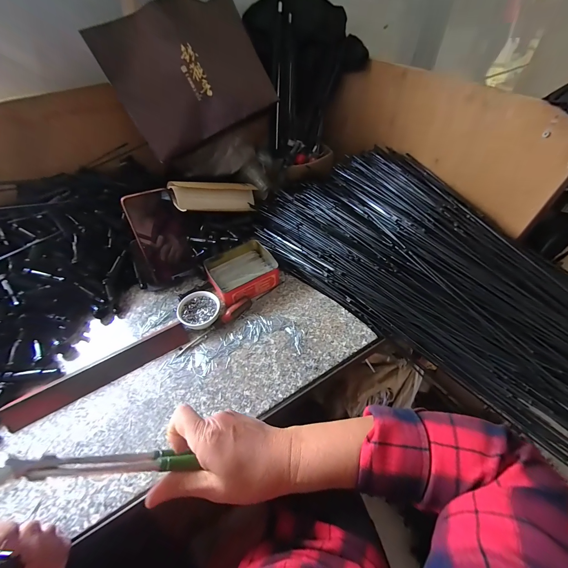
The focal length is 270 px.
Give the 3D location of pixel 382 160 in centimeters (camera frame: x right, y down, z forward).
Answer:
(21.4, -26.6, 58.9)

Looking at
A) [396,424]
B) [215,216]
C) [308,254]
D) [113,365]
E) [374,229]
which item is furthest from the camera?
[215,216]

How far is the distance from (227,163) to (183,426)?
622 mm

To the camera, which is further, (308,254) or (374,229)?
(308,254)

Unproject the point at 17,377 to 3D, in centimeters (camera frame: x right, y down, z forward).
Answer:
(-41.3, 14.5, 42.2)

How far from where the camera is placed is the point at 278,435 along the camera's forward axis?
26.0cm

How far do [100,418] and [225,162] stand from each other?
0.590 metres

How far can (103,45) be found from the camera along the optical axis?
0.441 metres

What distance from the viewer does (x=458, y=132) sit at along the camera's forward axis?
20.34 inches

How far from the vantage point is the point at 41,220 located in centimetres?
50.7

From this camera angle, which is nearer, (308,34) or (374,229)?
(374,229)

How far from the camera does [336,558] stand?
14.85 inches

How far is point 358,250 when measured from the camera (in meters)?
0.489

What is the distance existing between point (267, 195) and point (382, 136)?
12.52 inches

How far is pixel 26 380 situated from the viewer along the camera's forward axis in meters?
0.425

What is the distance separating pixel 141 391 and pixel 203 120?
512 mm

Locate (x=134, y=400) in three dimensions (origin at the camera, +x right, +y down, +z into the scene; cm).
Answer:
(-22.6, 17.7, 41.2)

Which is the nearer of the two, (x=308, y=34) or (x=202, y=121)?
(x=202, y=121)

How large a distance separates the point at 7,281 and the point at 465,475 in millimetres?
711

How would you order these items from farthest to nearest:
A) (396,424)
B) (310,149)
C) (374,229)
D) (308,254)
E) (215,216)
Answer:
(310,149) → (215,216) → (308,254) → (374,229) → (396,424)

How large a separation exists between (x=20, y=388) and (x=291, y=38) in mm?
877

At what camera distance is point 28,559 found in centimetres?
23.6

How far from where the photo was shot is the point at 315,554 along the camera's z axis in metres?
0.378
